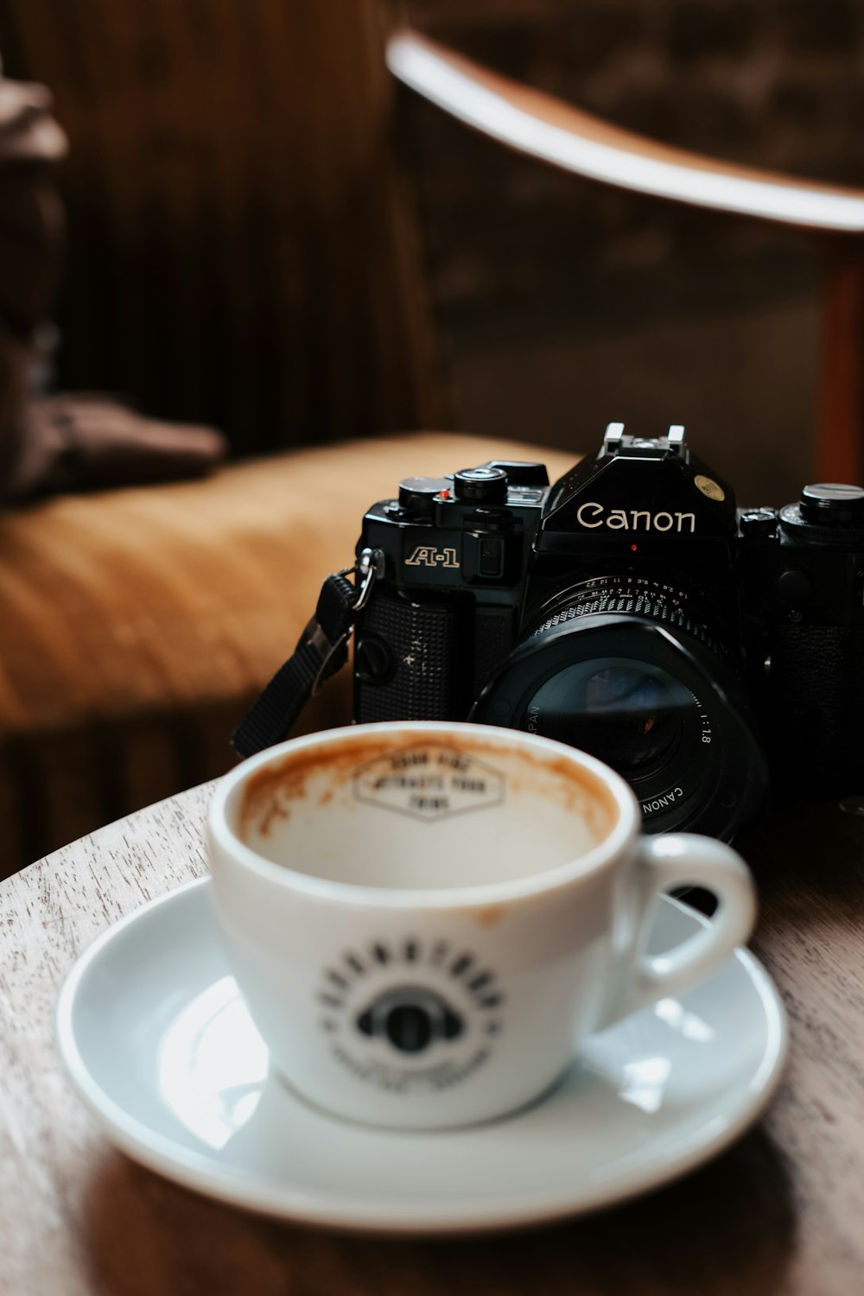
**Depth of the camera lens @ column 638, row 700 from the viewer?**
roughly 488 mm

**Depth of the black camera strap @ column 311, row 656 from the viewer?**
roughly 536 mm

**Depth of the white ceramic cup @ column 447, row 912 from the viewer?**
roughly 342 mm

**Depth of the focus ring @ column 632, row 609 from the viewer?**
roughly 479 mm

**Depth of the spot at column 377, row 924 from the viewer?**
roughly 343 mm

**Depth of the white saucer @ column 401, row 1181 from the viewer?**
roughly 346 mm

